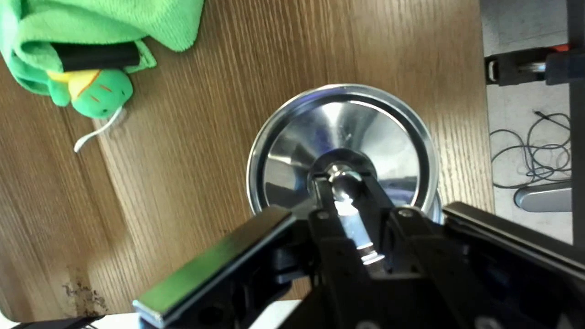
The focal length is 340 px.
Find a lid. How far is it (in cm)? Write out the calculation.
Position in the image: (344, 124)
Endpoints: (251, 149), (434, 148)
Span in pixels = √((434 − 251)² + (149 − 148)²) = 183 px
True span ≈ 9.6 cm
Depth = focal length × true span ÷ span in pixels = 340 × 9.6 ÷ 183 = 17.8 cm
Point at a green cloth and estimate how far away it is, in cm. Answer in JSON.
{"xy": [39, 22], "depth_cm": 20.4}
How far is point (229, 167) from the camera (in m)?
0.265
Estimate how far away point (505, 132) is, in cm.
92.6
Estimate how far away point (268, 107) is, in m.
0.248
